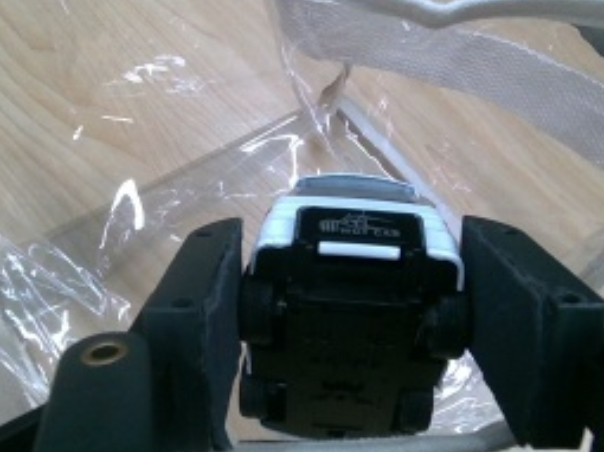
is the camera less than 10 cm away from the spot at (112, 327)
No

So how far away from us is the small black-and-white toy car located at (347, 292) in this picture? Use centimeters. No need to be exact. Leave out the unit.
10

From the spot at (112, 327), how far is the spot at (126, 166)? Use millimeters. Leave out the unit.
98

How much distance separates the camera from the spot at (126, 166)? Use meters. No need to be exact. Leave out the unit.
0.31

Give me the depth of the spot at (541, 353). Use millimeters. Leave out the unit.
72

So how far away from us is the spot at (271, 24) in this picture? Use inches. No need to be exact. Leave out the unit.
15

